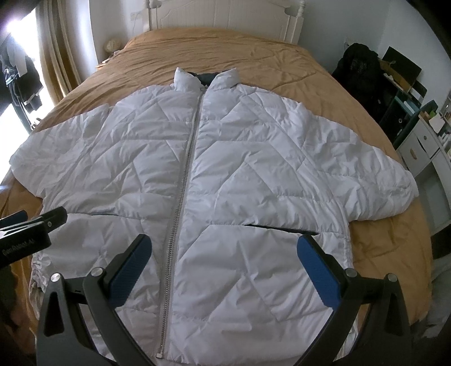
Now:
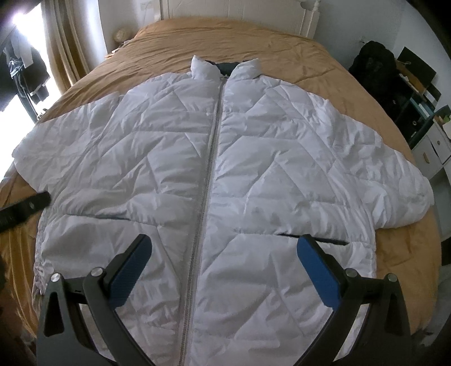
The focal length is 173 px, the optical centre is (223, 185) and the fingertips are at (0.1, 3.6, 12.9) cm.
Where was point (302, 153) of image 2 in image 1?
[272, 153]
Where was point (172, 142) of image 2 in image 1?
[155, 148]
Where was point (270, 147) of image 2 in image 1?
[242, 149]
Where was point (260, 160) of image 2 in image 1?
[232, 161]
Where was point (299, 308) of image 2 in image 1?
[270, 293]
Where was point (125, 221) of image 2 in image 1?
[113, 216]
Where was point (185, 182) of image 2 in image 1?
[166, 183]
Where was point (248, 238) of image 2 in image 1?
[218, 228]
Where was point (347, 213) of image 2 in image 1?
[316, 206]
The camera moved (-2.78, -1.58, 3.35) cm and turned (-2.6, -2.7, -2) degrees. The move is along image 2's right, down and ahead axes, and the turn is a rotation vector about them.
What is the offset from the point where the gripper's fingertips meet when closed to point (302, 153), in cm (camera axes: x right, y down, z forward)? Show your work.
Same point in image 1: (272, 153)
Lens distortion: too large to triangulate
Depth by eye ≈ 27.8 cm
Right of the camera ≈ 13.7 cm
Down from the camera ≈ -5.7 cm
From the fingertips = (right, down, depth) - fingertips = (13.7, -5.7, 27.8) - (0.1, 3.6, 12.9) = (13.6, -9.3, 14.9) cm
Would closing now pinch that exact spot? no
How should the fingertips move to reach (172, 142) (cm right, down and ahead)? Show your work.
Same point in image 1: (155, 148)
Lens distortion: small
Without the rotation = (155, 148) rotated by (2.6, 2.7, 2) degrees = (165, 138)
Shift in x = 165 - 172 = -7 px, too small to triangulate
Depth by eye ≈ 28.3 cm
Right of the camera ≈ -9.0 cm
Down from the camera ≈ -7.6 cm
From the fingertips = (right, down, depth) - fingertips = (-9.0, -7.6, 28.3) - (0.1, 3.6, 12.9) = (-9.1, -11.2, 15.4) cm
Would closing now pinch that exact spot? no
